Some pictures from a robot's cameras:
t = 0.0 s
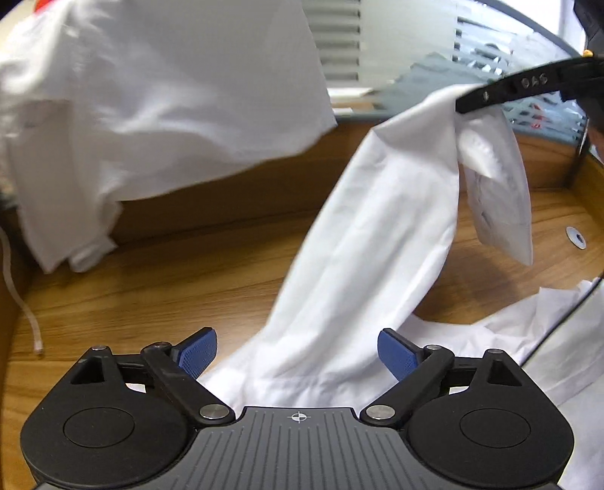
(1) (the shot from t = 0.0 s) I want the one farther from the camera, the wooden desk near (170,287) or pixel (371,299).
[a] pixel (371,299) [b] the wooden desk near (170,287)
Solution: b
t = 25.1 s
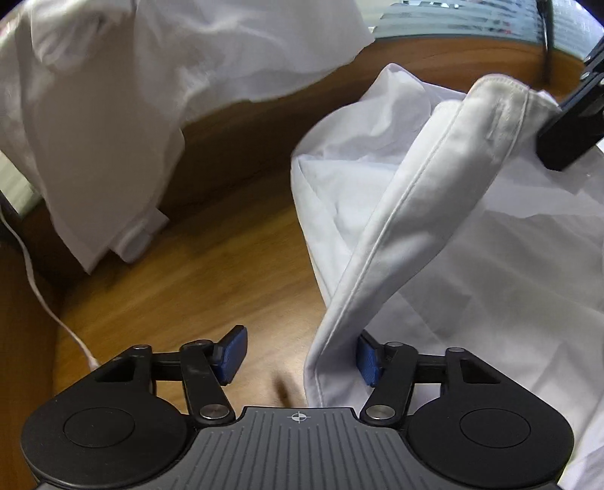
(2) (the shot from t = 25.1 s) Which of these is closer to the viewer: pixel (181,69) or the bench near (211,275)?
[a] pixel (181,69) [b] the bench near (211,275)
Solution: a
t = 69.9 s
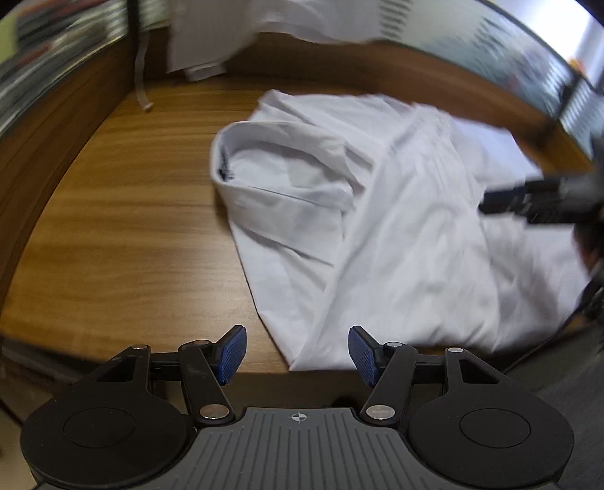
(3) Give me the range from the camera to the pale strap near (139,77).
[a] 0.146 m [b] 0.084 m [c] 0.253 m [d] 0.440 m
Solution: d
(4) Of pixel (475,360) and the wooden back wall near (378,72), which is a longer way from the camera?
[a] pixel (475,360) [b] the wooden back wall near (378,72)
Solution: b
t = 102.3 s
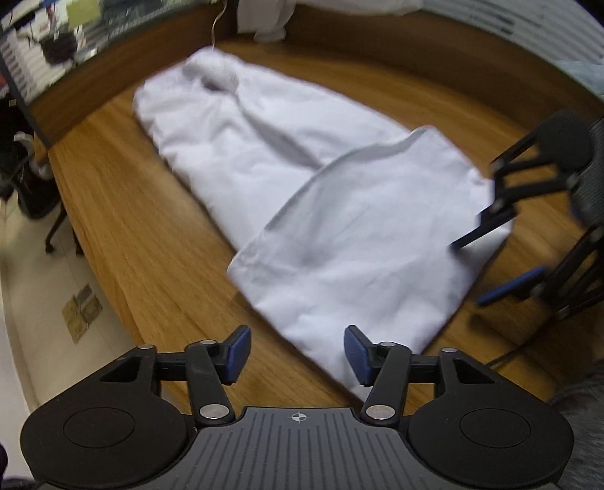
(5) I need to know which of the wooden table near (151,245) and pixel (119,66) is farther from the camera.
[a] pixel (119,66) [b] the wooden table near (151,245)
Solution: a
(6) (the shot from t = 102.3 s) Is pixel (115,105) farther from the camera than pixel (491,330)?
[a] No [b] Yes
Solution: b
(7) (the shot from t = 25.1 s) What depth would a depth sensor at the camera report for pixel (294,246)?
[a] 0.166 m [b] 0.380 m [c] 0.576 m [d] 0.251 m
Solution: d
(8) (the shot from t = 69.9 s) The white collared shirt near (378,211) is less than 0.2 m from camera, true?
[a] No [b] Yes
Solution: a
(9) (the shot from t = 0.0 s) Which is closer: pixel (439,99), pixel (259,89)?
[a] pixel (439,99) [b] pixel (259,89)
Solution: a
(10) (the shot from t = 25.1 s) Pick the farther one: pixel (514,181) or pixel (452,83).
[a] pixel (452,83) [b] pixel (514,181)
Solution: a
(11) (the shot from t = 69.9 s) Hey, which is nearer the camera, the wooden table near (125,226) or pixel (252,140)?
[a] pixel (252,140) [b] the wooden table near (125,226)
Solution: b
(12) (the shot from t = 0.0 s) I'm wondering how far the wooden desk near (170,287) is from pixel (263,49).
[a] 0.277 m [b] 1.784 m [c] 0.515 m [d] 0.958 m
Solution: a
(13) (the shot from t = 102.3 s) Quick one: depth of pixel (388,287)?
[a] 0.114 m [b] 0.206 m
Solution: b
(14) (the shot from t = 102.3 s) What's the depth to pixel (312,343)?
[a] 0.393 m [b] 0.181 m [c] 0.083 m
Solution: b
